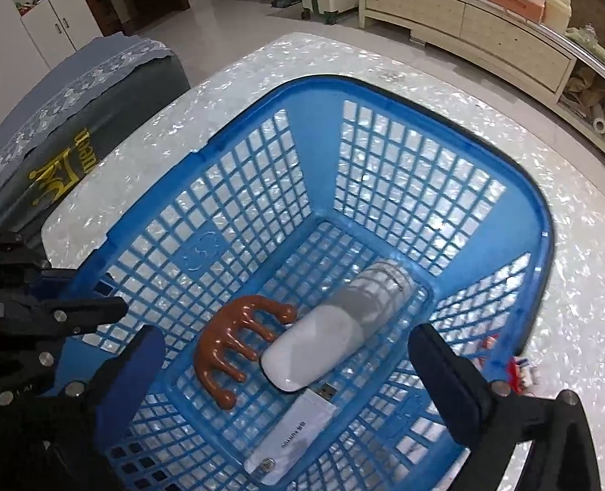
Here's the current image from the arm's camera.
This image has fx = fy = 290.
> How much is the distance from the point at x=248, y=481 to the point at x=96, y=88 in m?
0.833
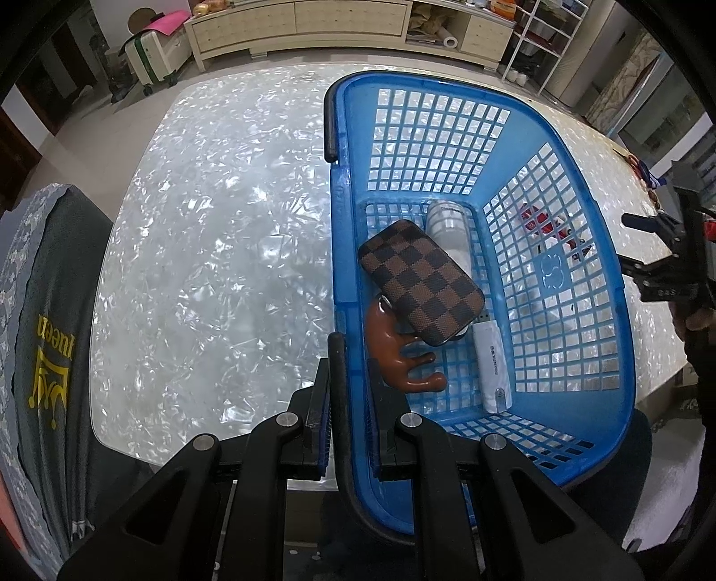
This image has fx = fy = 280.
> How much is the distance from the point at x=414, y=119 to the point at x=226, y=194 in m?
0.212
